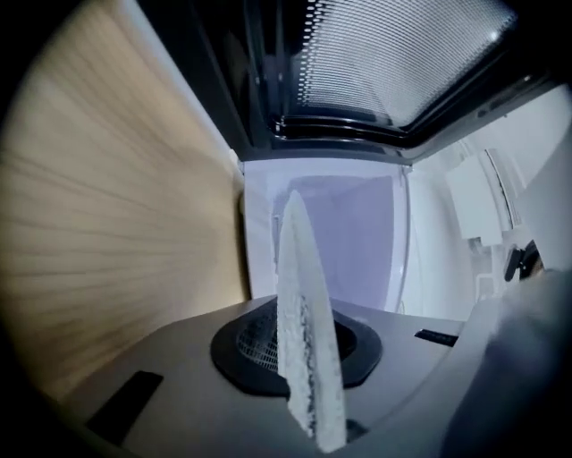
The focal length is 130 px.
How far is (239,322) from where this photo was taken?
0.06m

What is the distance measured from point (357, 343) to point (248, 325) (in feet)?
0.18

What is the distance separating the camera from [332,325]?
0.208 feet

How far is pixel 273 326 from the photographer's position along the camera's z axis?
78 millimetres

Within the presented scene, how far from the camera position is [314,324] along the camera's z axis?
67 millimetres

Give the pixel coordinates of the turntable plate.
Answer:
[298,296]

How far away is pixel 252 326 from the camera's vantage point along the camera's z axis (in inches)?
2.52

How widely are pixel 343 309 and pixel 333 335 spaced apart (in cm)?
1.7

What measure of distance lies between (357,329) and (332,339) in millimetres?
16

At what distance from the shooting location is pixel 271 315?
0.08 meters

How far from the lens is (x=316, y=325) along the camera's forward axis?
66 millimetres

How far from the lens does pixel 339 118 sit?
0.300 feet

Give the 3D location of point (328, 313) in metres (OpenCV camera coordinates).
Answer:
(0.023, 0.052, 0.069)

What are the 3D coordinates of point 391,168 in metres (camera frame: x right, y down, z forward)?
(0.147, -0.082, 0.160)

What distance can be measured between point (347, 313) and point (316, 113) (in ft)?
0.47
